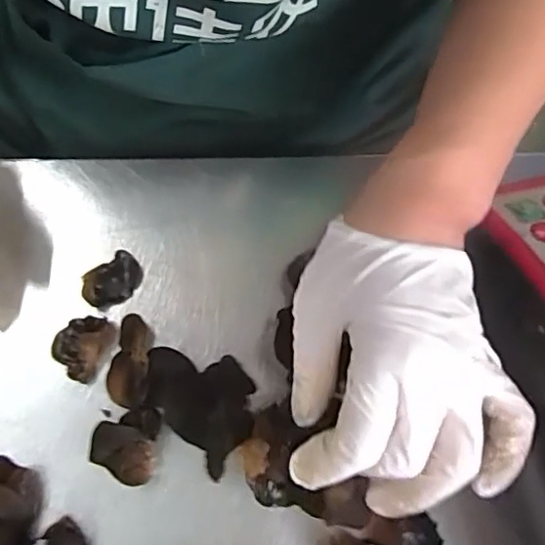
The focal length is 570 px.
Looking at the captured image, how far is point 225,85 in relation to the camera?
1.030ft

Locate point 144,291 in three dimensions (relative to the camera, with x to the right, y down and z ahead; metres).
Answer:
(-0.077, 0.010, 0.330)

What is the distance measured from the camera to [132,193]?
0.342 m

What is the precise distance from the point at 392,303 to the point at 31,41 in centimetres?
28.2

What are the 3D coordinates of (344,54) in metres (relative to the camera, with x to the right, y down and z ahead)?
(0.041, -0.133, 0.348)

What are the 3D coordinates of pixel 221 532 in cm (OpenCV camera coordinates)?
(-3.0, 12.8, 30.9)

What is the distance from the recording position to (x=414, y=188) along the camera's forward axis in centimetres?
27.1

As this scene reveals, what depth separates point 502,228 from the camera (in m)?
0.319

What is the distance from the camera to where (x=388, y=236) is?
0.856ft

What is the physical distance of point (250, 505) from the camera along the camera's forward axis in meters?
0.314

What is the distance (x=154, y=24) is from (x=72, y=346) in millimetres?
173

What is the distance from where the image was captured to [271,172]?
35.3 centimetres

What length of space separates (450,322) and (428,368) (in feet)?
0.073

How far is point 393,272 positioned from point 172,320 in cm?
13.2

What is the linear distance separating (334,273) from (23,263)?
7.00 inches

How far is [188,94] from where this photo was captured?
12.45 inches

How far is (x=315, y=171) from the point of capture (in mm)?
350

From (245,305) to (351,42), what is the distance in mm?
171
